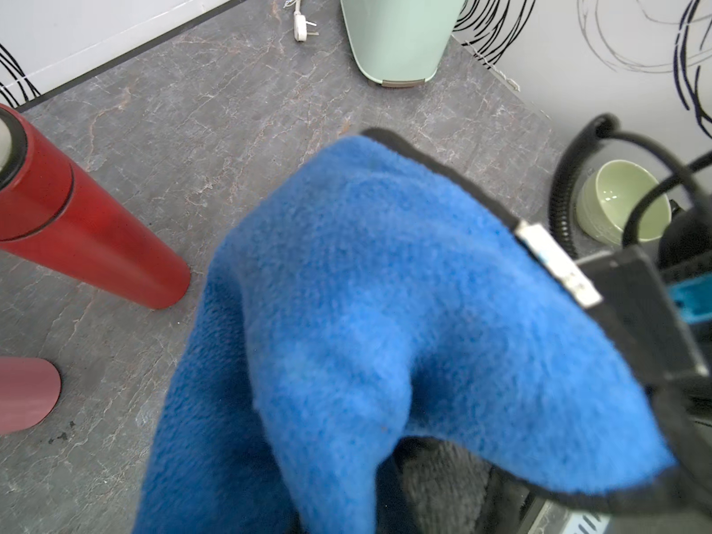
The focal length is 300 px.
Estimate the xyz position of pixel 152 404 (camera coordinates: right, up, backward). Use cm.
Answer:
(-21.8, -13.8, -31.4)

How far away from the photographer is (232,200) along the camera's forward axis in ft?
1.286

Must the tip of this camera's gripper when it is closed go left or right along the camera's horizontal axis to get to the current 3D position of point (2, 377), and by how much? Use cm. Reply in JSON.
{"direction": "left", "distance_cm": 30.1}

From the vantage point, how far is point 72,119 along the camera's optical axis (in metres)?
0.387

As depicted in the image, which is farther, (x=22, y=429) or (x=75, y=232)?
(x=22, y=429)

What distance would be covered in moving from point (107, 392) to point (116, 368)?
2.3 centimetres

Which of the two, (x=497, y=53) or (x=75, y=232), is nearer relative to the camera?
(x=75, y=232)

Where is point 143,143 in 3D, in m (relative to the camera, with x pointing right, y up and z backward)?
(-0.283, 0.154, -0.394)

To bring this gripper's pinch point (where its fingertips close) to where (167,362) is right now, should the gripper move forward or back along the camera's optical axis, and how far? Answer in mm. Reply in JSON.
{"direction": "forward", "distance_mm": 232}

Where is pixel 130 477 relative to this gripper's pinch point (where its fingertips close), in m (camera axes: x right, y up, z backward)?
(-0.225, -0.146, -0.198)

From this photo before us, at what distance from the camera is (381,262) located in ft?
0.205

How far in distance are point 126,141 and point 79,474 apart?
364 millimetres

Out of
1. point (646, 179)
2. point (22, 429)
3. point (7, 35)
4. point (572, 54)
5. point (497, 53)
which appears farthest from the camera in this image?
point (497, 53)

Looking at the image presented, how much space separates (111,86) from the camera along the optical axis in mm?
409

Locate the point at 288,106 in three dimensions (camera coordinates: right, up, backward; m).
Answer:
(-0.102, 0.224, -0.446)

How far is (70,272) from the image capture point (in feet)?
0.691

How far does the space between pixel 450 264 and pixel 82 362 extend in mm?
413

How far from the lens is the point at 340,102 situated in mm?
463

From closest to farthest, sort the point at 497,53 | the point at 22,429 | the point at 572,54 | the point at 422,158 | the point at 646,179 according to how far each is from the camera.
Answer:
the point at 422,158, the point at 22,429, the point at 646,179, the point at 572,54, the point at 497,53

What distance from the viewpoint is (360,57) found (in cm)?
45.5

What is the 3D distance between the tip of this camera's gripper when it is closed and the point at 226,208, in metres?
0.359

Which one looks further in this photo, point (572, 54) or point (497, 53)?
point (497, 53)

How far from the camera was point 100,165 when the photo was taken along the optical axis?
0.376m

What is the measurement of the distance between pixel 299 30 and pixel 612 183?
0.517 metres

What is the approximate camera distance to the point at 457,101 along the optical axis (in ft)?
1.650

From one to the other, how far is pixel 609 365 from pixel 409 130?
0.466 m

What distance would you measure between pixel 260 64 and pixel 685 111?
24.58 inches
